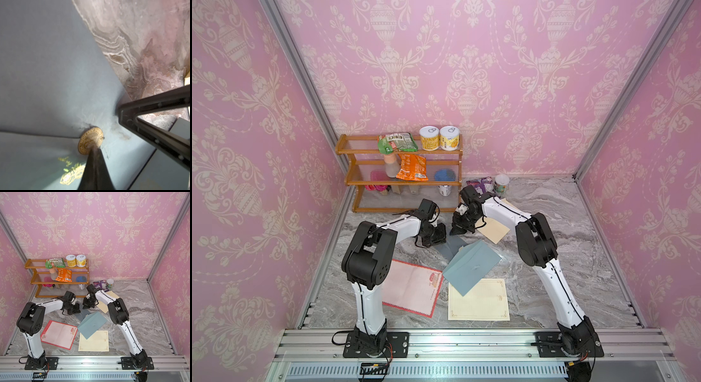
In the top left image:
**Can I get the width of the round gold seal at <90, 140> in inches? Roughly is fine.**
around 1 inch

